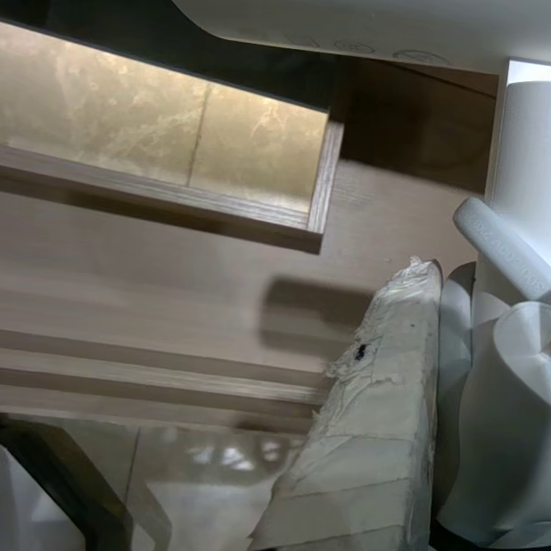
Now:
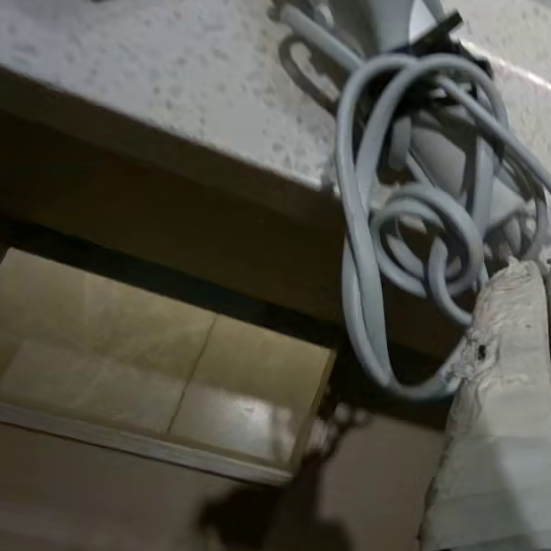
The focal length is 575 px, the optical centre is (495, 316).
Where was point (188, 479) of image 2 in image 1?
[206, 243]
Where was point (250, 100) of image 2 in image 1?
out of view
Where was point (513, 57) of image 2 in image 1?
out of view
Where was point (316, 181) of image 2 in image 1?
out of view
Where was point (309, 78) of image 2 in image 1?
out of view
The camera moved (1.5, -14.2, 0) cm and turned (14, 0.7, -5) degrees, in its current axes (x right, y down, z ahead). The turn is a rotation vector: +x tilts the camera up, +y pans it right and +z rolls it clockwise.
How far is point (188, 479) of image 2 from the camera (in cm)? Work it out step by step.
Same point in image 1: (206, 243)
Lens distortion: small
Without the rotation = (206, 243) rotated by (-14, -0.7, 5) degrees = (200, 359)
Disparity in y = 359 − 479 = -120 px
Pixels from centre = 359 − 316 = 43 px
Depth = (focal length × move down − pixels from centre × move ahead) ÷ disparity = (575 × (-14.2) − 43 × 0) ÷ (-120) = (-8165 − 0) ÷ (-120) = -8165 ÷ (-120) = 68.0 cm
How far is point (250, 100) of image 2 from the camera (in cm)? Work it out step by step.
Same point in image 1: out of view, so can't triangulate
Estimated depth ≈ 20.7 cm
